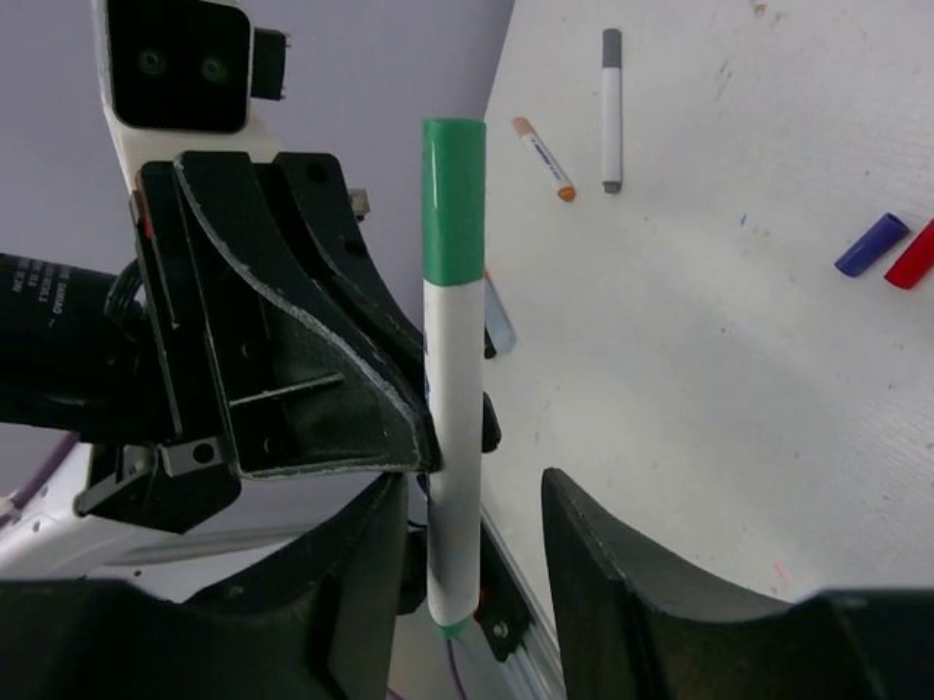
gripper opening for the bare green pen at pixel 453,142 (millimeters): 11
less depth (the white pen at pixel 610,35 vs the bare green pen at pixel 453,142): bare green pen
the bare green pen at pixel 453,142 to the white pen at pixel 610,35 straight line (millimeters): 393
